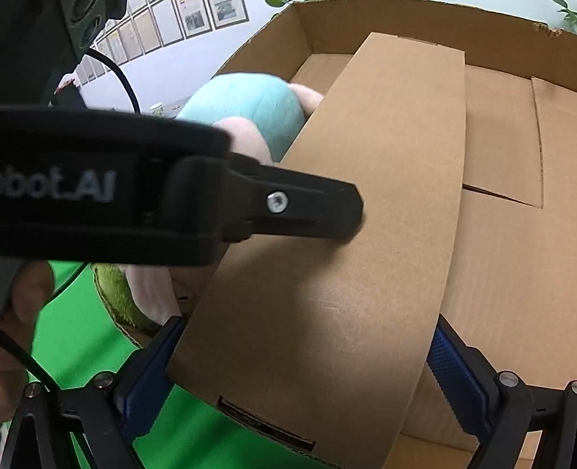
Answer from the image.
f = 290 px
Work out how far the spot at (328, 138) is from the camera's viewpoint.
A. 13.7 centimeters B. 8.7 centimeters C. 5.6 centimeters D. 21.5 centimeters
A
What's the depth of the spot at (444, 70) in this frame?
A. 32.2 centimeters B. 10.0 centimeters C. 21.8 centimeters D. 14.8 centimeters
D
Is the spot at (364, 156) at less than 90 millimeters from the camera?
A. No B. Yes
A
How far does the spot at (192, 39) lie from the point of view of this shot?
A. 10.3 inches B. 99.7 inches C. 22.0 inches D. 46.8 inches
D
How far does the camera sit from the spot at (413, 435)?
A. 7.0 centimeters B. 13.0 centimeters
B
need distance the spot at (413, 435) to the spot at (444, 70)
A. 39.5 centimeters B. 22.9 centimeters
B
